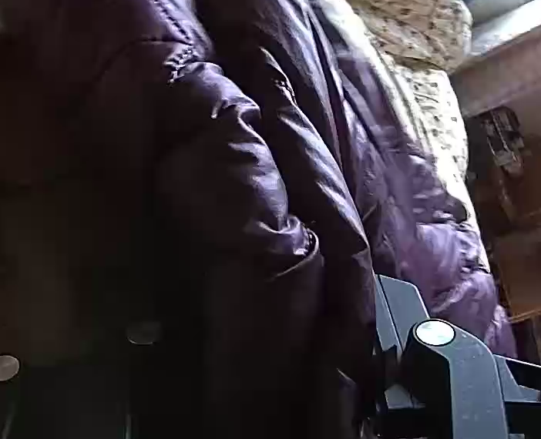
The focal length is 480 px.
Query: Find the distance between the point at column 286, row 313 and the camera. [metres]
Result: 0.084 m
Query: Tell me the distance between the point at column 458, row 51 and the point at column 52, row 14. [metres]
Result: 1.430 m
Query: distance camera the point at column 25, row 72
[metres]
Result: 0.138 m
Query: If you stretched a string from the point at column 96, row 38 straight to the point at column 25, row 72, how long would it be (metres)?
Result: 0.067 m
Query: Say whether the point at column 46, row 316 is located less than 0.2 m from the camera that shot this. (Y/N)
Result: Y
